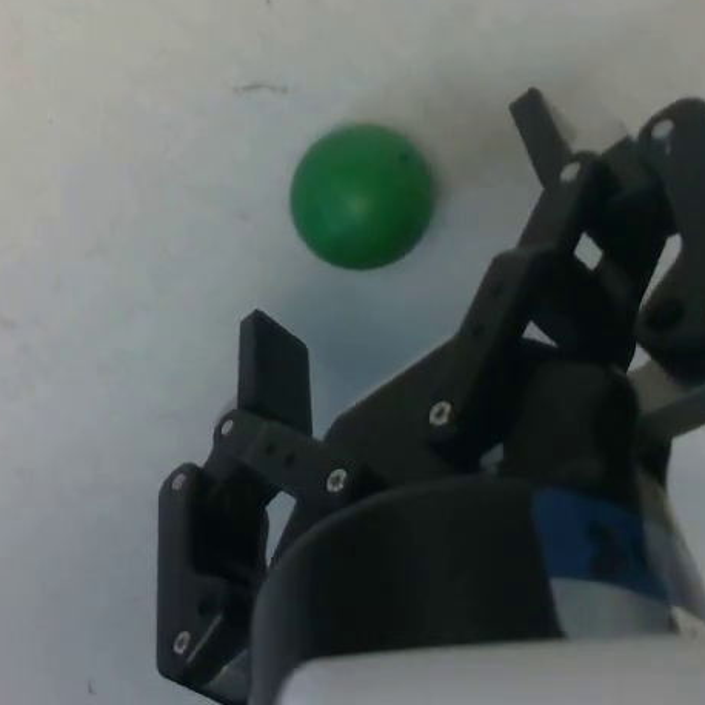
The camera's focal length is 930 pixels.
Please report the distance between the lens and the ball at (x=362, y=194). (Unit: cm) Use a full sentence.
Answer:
The camera sees the ball at (x=362, y=194) at a depth of 26.6 centimeters.
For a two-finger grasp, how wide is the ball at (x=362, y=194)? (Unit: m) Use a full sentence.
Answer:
Side to side, the width of the ball at (x=362, y=194) is about 0.042 meters.
